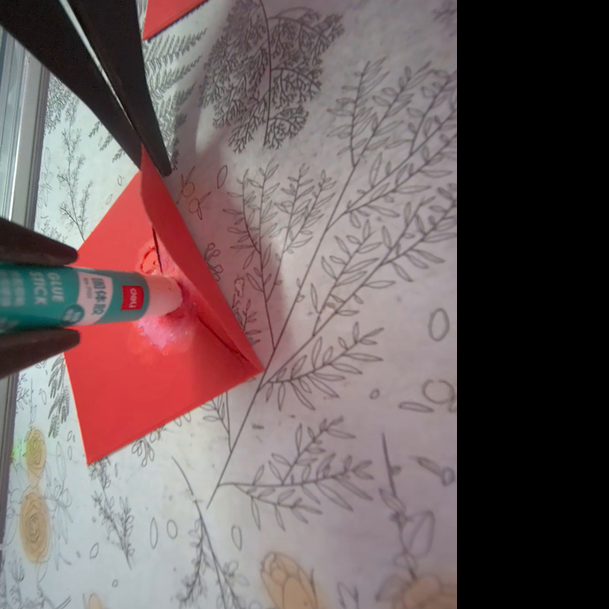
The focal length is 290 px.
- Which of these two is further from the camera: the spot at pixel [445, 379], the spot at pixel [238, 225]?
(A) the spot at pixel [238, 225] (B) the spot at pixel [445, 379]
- (A)
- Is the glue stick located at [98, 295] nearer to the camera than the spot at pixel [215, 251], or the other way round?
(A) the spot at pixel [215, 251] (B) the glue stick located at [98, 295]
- (B)
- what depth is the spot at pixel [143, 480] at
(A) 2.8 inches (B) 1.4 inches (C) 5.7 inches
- (C)
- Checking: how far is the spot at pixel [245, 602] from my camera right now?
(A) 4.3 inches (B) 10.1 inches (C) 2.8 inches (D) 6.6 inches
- (A)
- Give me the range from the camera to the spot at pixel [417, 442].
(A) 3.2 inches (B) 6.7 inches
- (A)
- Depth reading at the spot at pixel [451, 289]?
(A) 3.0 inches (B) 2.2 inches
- (A)
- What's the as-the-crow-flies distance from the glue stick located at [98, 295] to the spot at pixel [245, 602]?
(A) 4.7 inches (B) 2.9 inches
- (A)
